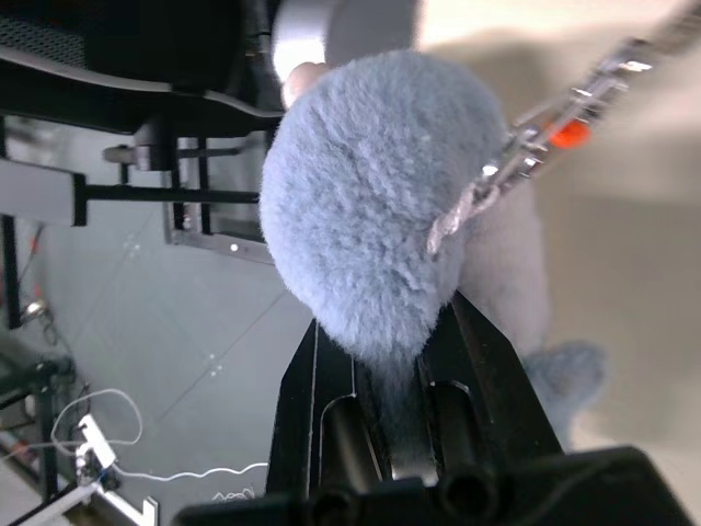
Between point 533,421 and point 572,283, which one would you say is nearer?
point 533,421

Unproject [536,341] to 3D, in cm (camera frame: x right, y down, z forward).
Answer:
(4.4, 1.8, 9.8)

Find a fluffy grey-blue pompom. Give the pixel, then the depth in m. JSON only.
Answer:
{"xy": [372, 186], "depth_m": 0.068}

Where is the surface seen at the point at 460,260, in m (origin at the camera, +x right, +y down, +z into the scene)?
(0.020, 0.000, 0.075)

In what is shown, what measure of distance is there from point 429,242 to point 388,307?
12 mm

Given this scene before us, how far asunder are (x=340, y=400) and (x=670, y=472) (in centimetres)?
10.1

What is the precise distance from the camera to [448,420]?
0.061 meters

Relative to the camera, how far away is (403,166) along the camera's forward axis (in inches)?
2.67

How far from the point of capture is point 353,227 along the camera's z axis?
0.223 feet

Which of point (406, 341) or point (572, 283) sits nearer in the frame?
point (406, 341)

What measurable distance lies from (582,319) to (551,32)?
0.073 m

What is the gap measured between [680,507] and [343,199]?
0.055m

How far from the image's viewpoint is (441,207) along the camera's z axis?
0.069m

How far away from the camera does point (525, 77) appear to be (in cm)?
11.0

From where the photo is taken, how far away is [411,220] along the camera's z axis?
0.068 m

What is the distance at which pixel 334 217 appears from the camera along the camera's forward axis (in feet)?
0.225

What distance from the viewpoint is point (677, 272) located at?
4.04 inches
